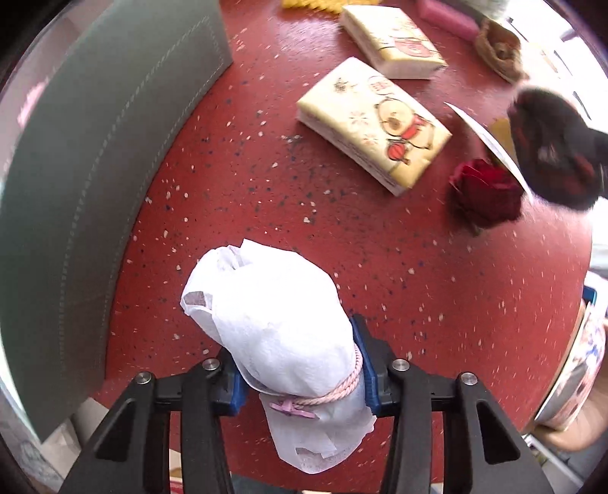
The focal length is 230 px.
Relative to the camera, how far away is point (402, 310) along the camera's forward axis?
141 mm

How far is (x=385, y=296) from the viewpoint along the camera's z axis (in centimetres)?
13.9

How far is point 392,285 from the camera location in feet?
0.456

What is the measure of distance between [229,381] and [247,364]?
1.2 cm

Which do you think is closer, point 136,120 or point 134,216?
point 136,120

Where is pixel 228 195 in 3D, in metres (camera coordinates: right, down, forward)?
(-0.044, -0.037, 0.125)

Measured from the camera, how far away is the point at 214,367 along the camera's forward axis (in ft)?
0.250

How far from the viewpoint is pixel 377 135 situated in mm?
108

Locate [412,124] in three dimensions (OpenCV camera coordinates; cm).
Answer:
(6.1, -7.7, 10.7)

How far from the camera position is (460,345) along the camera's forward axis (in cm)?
15.0

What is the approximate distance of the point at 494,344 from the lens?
0.156 metres

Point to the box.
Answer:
[95, 182]

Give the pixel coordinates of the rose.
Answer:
[485,194]

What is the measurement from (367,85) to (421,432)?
0.159m

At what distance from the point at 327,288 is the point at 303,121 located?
0.332 feet

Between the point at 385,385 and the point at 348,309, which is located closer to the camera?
the point at 385,385

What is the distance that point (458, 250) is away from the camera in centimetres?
14.2

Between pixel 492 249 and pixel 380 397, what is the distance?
157mm

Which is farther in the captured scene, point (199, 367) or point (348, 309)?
point (348, 309)
